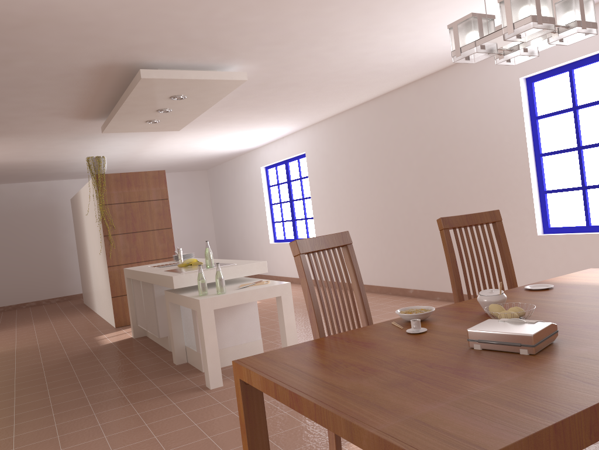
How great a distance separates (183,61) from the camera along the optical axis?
13.8 feet

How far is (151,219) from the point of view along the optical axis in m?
7.00

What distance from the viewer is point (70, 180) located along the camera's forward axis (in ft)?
35.7

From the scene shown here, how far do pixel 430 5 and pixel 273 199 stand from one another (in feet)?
21.0

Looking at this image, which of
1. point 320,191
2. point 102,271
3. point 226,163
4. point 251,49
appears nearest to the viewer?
point 251,49

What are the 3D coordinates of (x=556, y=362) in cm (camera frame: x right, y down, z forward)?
(59, 32, 119)

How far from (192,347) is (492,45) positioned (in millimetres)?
3508

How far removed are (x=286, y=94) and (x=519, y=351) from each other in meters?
4.83

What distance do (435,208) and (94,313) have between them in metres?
5.65

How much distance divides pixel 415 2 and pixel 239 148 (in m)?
6.16

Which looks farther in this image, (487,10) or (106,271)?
(106,271)

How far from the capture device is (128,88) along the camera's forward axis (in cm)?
444

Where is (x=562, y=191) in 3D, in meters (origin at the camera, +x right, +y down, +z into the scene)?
(2.31, -0.29, 4.55)

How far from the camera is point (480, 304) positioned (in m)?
1.78

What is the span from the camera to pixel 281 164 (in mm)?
9152

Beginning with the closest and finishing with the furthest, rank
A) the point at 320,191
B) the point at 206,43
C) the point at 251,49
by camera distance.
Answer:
the point at 206,43 < the point at 251,49 < the point at 320,191

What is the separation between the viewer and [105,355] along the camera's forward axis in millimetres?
5184

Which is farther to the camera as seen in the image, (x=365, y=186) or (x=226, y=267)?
(x=365, y=186)

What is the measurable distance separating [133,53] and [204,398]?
2545 millimetres

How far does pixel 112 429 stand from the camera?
3160mm

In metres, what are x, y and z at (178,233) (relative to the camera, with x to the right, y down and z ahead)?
(-2.79, 0.20, 11.93)

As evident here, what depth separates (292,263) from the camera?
9029mm

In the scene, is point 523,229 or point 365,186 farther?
point 365,186
